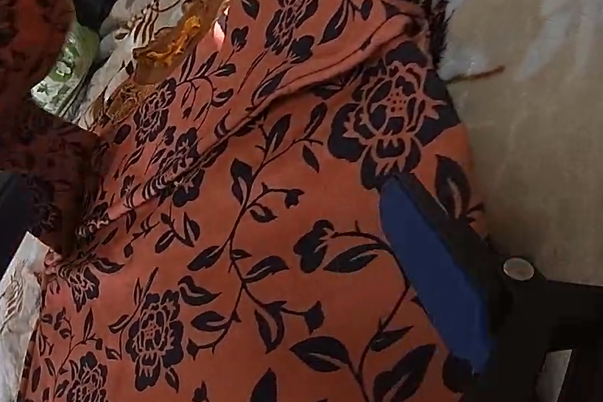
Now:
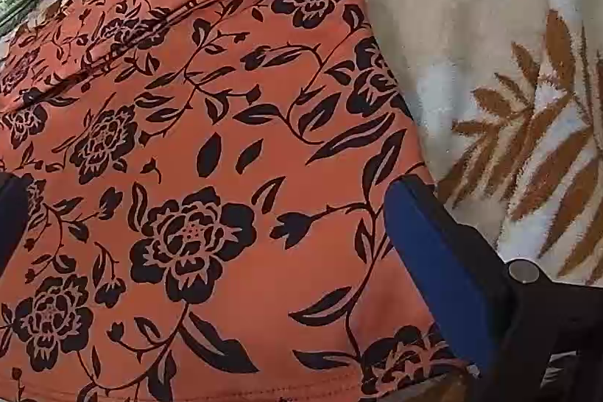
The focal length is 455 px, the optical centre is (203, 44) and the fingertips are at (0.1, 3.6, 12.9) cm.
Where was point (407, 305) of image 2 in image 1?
out of view
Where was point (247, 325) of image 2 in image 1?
out of view
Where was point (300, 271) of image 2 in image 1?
out of view
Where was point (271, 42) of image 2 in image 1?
[333, 216]
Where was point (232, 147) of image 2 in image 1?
[289, 399]
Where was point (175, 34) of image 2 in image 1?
[212, 182]
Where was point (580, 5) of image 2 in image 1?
out of view
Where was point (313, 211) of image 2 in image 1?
out of view
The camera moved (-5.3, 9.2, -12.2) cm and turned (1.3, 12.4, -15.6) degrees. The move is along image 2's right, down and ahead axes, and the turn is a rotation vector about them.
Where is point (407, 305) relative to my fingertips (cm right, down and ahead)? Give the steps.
Match in image 1: out of view, so can't triangulate
Depth by eye ≈ 14.3 cm
Right of the camera ≈ 8.0 cm
Down from the camera ≈ 10.2 cm
From the fingertips = (right, down, depth) - fingertips = (8.0, 10.2, 14.3) - (0.1, 3.6, 12.9) = (7.9, 6.6, 1.4) cm
Between the fingers? no
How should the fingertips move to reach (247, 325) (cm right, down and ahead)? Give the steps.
Match in image 1: out of view, so can't triangulate
Depth by eye ≈ 17.9 cm
Right of the camera ≈ 2.0 cm
Down from the camera ≈ 12.9 cm
From the fingertips = (right, down, depth) - fingertips = (2.0, 12.9, 17.9) - (0.1, 3.6, 12.9) = (1.9, 9.3, 5.0) cm
Between the fingers? no
